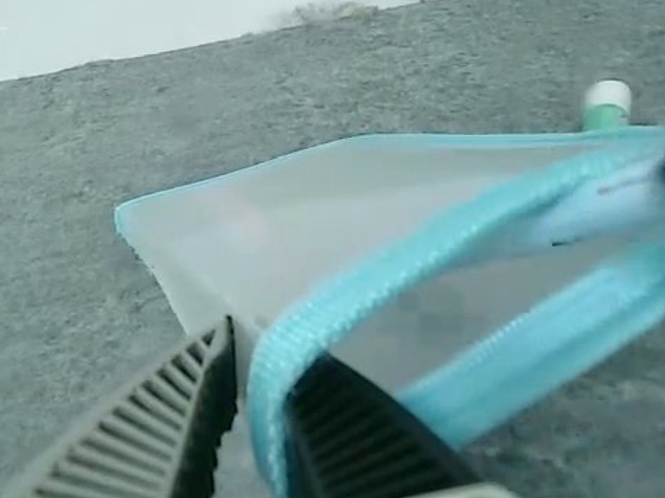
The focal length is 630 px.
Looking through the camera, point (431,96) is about 361 mm away.
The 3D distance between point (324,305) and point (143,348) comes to 168 mm.
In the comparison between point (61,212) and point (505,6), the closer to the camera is point (61,212).
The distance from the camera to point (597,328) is 120 mm.
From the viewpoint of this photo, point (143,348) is 253 mm away.
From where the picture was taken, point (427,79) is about 374 mm away.
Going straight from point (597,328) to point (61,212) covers 278 mm.
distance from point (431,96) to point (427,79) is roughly 18 mm
